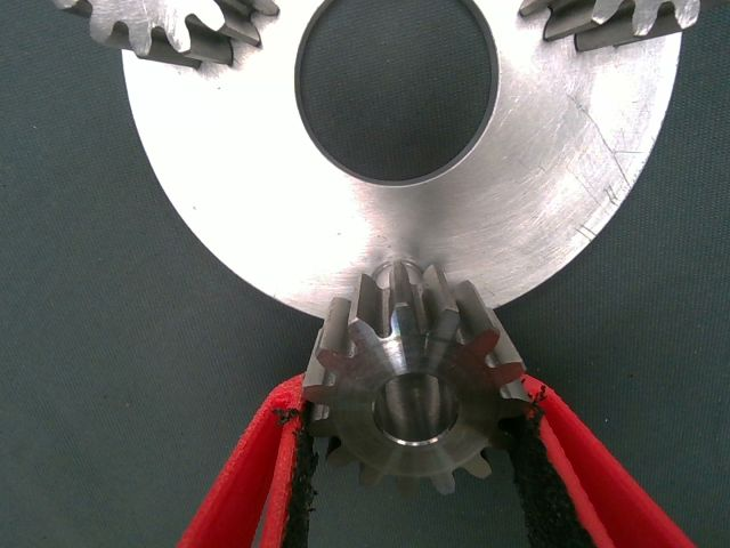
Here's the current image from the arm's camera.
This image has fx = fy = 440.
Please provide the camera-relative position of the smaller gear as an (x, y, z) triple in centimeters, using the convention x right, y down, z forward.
(0.7, 1.8, 7.7)
